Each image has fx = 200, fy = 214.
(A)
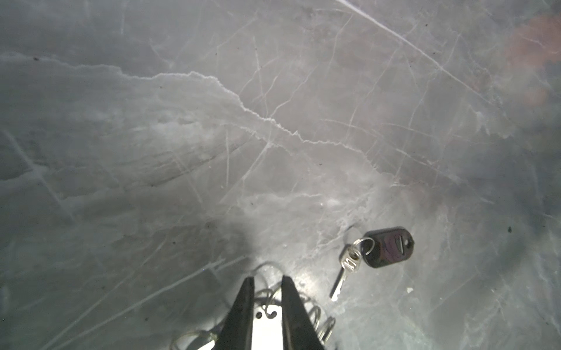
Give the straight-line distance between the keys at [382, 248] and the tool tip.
Approximately 9.8cm

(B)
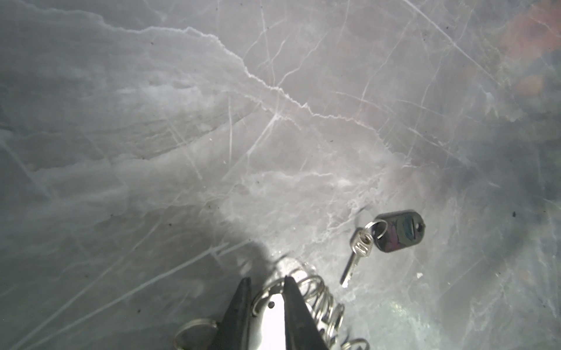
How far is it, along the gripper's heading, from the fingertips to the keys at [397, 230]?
Approximately 4.4cm

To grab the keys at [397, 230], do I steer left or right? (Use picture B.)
Right

